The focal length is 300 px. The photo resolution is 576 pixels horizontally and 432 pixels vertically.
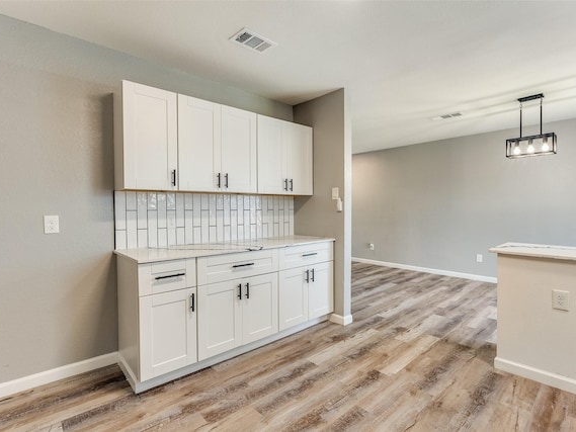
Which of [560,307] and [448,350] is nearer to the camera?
[560,307]

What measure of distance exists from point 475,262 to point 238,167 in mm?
4499

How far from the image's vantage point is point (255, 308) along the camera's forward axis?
2624 millimetres

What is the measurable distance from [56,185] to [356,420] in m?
2.61

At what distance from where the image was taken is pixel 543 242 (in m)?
4.38

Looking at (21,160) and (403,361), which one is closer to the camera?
(21,160)

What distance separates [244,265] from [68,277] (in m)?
1.31

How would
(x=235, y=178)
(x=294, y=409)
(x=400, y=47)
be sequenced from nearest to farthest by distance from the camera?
(x=294, y=409) → (x=400, y=47) → (x=235, y=178)

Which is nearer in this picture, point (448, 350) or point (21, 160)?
point (21, 160)

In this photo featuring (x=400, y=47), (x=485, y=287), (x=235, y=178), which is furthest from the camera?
(x=485, y=287)

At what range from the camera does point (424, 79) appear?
2910 millimetres

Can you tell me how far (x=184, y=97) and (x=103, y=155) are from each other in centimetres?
80

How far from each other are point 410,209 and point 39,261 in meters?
5.63

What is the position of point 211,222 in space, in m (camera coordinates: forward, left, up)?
(2.98, 0.77, -0.06)

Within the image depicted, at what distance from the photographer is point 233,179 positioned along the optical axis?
2.81m

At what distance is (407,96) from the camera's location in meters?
3.35

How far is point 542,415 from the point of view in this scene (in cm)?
178

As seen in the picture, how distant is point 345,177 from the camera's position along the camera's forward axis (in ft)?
10.4

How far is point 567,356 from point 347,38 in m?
2.76

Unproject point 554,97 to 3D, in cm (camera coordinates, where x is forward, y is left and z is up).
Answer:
(333, -304, 135)

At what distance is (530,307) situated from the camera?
2.18 meters

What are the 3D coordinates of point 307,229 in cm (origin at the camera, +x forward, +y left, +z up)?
(360, -24, -16)

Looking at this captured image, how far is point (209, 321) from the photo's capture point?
7.63 feet
